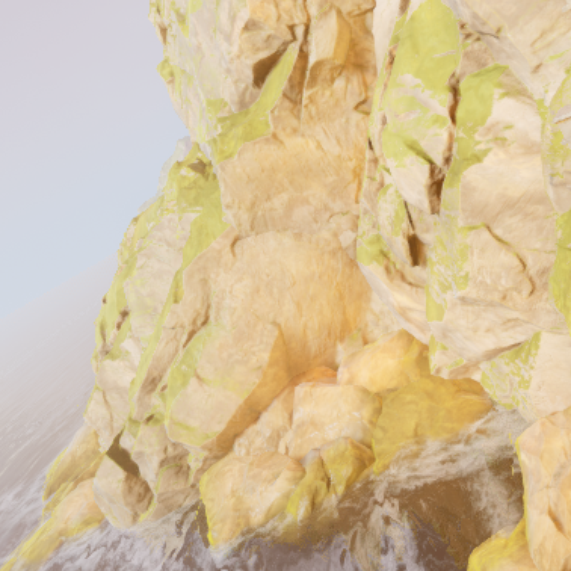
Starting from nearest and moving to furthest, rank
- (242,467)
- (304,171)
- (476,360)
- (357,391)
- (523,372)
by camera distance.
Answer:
(523,372)
(476,360)
(304,171)
(357,391)
(242,467)

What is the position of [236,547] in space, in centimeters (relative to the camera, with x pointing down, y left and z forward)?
(946, 162, 2001)

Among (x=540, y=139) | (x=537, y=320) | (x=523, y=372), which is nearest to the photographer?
(x=540, y=139)

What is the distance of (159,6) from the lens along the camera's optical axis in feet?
88.3

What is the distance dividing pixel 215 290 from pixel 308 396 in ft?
19.2

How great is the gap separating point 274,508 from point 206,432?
4.13 m

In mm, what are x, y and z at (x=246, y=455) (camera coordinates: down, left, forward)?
(6775, 1408, 21596)

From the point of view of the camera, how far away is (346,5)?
50.3 ft

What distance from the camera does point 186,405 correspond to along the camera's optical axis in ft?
71.3

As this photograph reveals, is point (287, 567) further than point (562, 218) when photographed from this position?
Yes

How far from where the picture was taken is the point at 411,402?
18642 millimetres

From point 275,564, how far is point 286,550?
69cm

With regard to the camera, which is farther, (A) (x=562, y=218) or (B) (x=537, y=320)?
(B) (x=537, y=320)

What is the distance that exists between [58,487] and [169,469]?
16.2 meters

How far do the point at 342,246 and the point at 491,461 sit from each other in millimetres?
9429

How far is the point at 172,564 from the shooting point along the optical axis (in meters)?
22.9

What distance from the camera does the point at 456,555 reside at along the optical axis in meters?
14.7

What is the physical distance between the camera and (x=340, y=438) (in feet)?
63.8

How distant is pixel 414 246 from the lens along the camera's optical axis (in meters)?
16.9

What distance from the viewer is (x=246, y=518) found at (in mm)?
20012

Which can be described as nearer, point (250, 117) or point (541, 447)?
point (541, 447)

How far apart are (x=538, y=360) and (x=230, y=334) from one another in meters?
12.2

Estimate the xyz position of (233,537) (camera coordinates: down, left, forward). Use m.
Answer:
(9.10, 1.74, 20.03)
